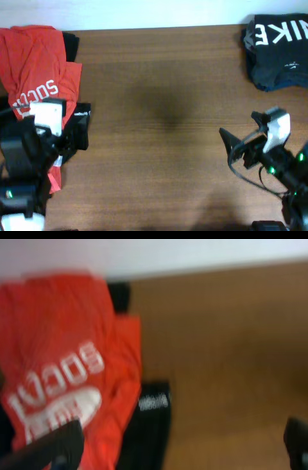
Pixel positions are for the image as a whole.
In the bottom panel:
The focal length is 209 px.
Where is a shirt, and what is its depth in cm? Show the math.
Location: (50, 361)
Endpoints: (2, 373), (141, 370)
Apparent size = sqrt((141 - 2)**2 + (373 - 370)**2) = 139 px
Physical size ~ 25.4 cm
Depth = focal length * physical size / apparent size = 209 * 25.4 / 139 = 38.2 cm
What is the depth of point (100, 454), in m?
0.287
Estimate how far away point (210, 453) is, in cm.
31.1
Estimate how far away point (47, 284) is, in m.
0.476
